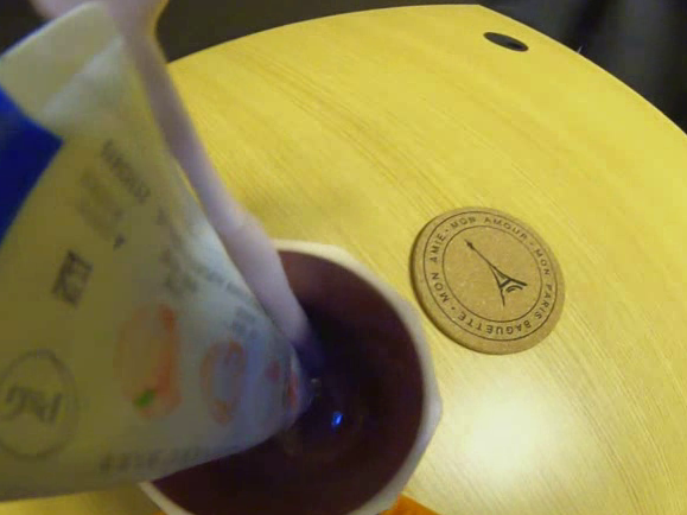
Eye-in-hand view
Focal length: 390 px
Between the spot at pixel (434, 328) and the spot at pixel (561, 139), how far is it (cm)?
roughly 22.1 cm
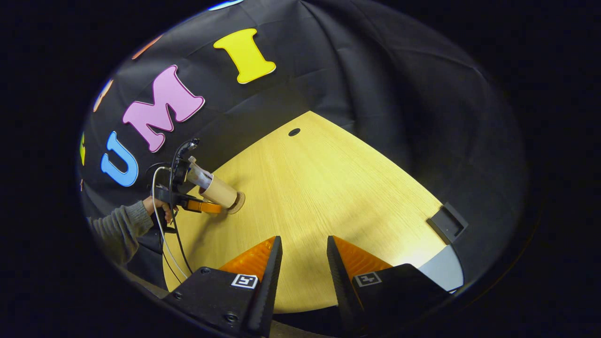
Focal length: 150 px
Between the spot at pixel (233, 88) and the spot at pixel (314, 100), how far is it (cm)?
roughly 37.3 cm
